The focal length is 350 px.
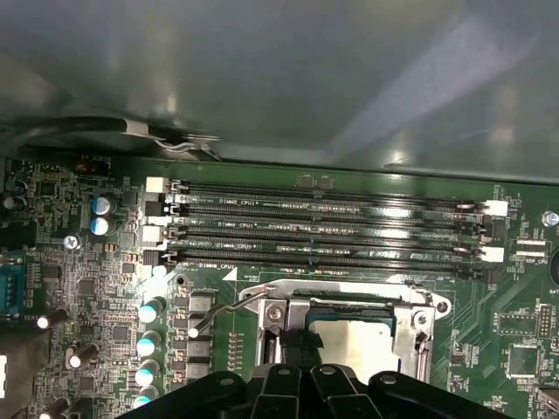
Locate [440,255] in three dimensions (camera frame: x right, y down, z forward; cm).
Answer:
(7.9, 2.0, 16.7)

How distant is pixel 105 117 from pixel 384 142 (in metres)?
0.089

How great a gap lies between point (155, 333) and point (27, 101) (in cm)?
11.1

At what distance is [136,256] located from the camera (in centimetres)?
16.2

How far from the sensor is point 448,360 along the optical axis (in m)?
0.172

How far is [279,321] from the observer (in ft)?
0.525

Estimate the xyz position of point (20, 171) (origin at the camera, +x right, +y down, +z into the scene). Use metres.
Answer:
(-0.119, -0.020, 0.158)

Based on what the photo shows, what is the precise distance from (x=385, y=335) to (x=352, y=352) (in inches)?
0.69

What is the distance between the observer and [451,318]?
0.172m

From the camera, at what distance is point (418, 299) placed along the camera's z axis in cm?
16.8

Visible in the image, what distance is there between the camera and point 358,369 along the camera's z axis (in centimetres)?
16.2

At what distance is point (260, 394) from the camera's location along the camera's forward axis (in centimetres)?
9.4

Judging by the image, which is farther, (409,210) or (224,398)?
(409,210)

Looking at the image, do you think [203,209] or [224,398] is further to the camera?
[203,209]

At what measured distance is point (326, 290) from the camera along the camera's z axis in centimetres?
16.6

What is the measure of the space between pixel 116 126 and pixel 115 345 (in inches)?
4.21

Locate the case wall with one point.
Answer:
[307, 70]
